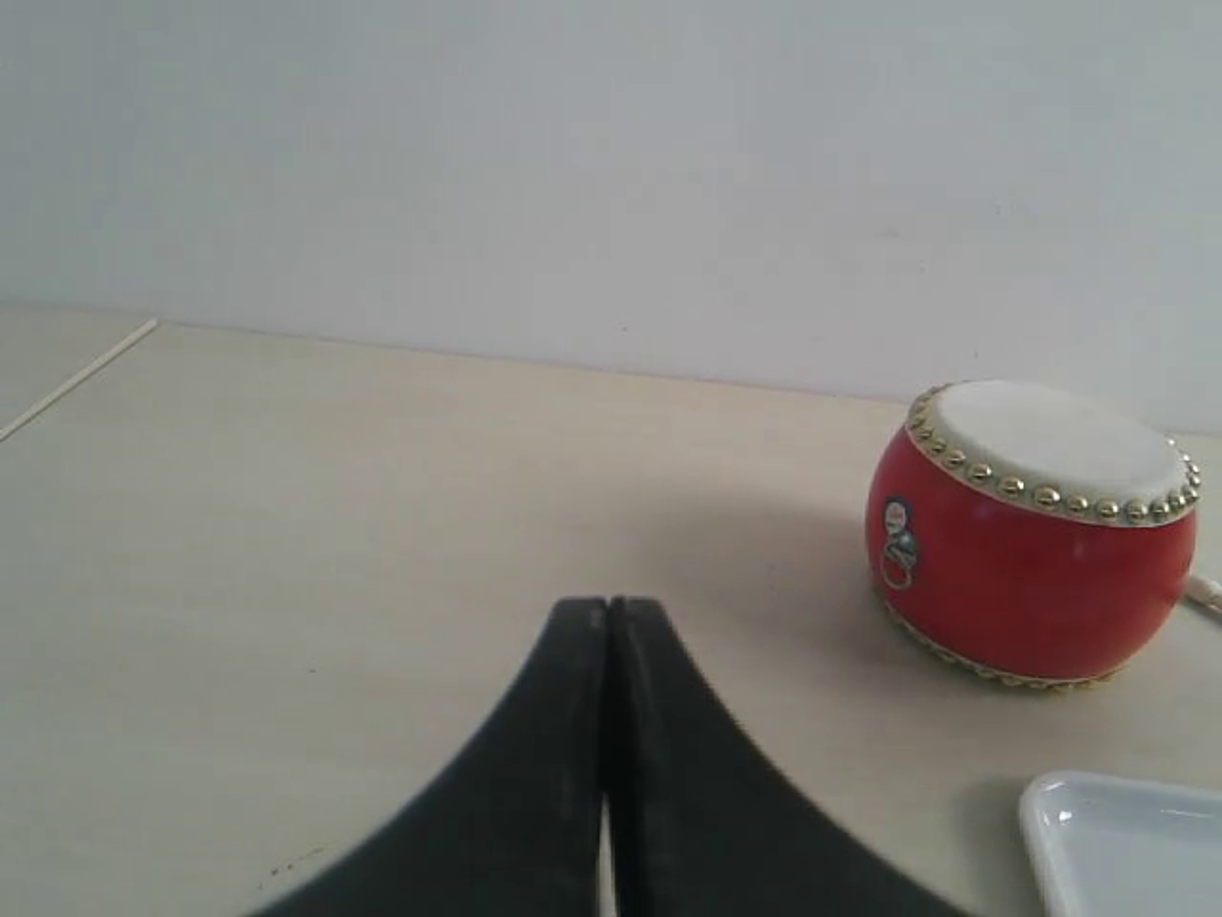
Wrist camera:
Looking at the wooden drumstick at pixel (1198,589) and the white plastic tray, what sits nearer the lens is the white plastic tray.
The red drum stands 0.109 m high.
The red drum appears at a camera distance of 0.390 m.
